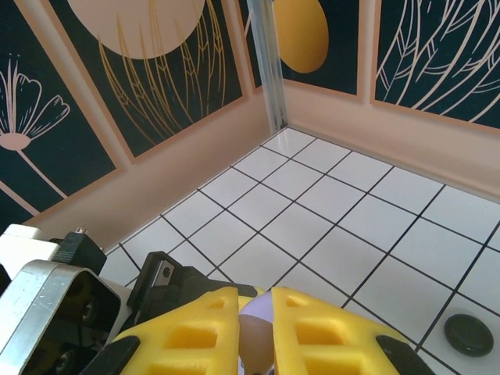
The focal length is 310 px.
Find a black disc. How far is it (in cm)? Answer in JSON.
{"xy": [466, 332], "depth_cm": 37.0}
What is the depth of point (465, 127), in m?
0.523
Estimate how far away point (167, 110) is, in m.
0.660
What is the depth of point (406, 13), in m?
0.493
